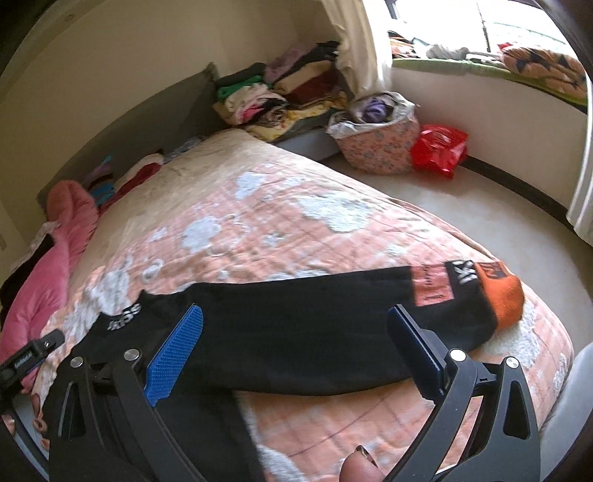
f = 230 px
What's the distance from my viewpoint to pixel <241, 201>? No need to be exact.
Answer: Approximately 49 cm.
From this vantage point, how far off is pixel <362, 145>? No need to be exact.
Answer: Approximately 117 cm.
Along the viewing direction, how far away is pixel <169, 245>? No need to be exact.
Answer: Approximately 45 cm.
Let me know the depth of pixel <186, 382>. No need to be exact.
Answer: Approximately 19 cm.
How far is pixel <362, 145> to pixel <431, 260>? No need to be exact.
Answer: Approximately 113 cm.
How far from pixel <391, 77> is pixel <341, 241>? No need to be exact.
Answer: Approximately 150 cm.
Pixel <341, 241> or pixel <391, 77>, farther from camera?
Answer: Pixel <391, 77>.
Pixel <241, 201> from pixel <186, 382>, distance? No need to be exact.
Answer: Approximately 38 cm.
